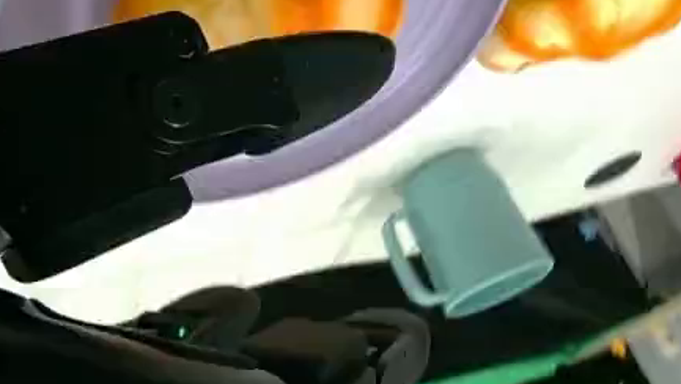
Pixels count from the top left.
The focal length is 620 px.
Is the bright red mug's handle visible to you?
The handle is visible, but the mug is pale blue-green.

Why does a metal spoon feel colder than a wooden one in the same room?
Metal conducts heat away from your hand faster than wood does.

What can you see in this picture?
A black gripper reaches in from the left near a curved purple rim, with a blue-green mug on a white surface, orange patterned areas at the top and a dark, blurry background below.

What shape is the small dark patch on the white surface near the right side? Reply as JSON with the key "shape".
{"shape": "oval"}

How wide is the mug seen at 466,240, so I know how far to open the claw (cm)? Roughly is fine.
approx. 10 cm

How far into the scene is the mug seen at 466,240, counting from the camera (cm)? Roughly is fine.
approx. 40 cm

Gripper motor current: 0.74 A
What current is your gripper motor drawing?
0.74 A

